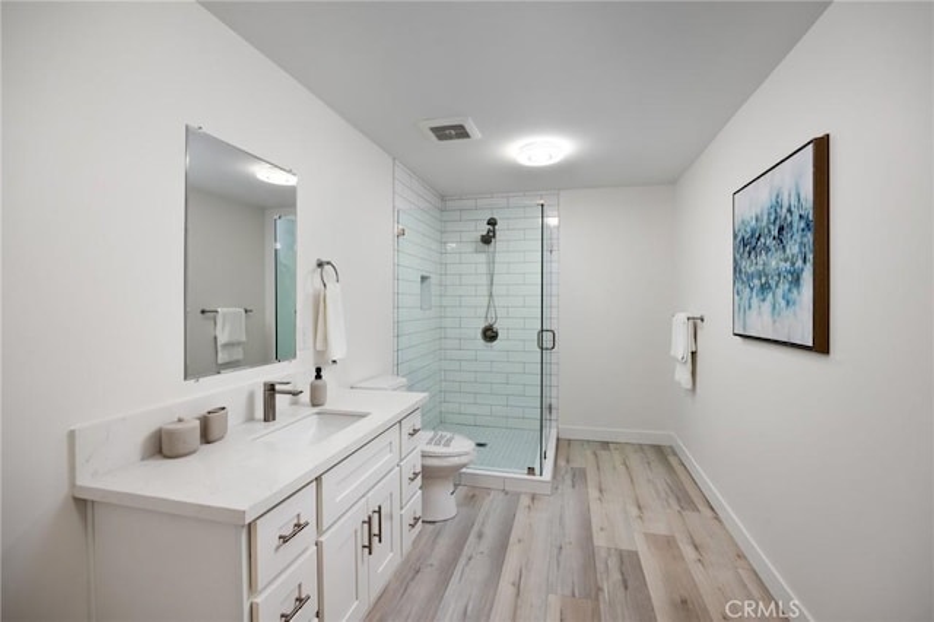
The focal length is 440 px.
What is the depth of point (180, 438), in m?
1.431
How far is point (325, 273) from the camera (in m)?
2.406
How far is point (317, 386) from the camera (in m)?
2.121
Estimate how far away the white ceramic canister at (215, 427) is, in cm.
159.4
